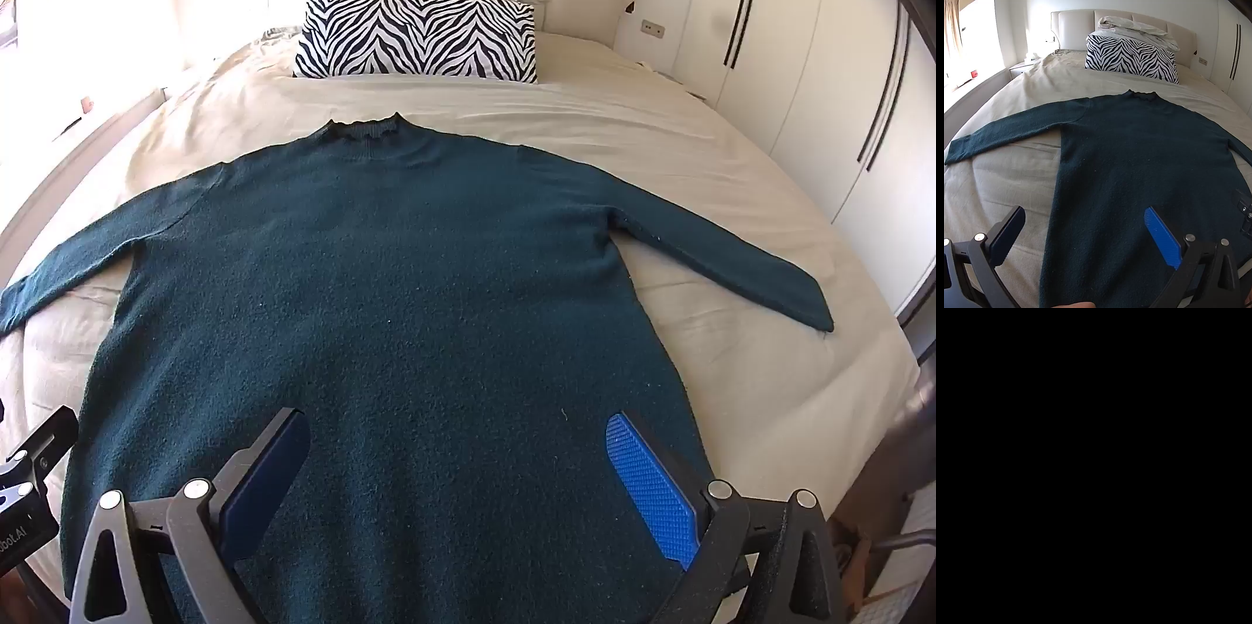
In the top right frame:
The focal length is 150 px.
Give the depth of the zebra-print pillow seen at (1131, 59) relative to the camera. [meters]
Its depth is about 0.706 m.
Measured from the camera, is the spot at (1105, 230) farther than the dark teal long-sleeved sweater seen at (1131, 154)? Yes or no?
no
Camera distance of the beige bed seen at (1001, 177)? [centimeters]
Roughly 21.2 cm from the viewpoint.
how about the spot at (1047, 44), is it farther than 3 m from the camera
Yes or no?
no
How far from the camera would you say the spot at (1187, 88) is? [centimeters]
Roughly 67.4 cm from the viewpoint.
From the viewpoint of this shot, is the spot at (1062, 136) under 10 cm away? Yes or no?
no
